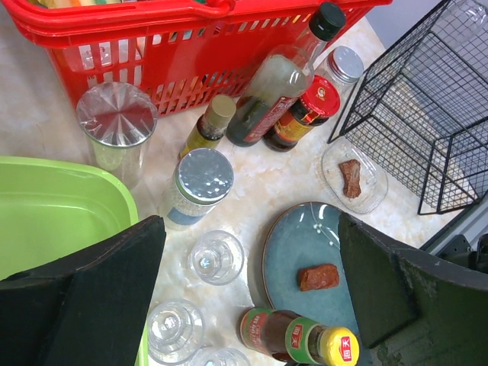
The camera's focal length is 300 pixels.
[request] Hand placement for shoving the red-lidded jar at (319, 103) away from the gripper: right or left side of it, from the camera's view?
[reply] left
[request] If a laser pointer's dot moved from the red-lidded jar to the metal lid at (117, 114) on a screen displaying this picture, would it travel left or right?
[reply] left
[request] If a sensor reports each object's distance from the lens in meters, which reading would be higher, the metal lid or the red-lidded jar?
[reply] the red-lidded jar
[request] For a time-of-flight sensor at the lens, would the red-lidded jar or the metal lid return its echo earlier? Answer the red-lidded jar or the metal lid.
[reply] the metal lid
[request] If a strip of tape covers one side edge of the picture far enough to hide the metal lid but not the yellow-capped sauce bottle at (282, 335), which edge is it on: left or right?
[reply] left
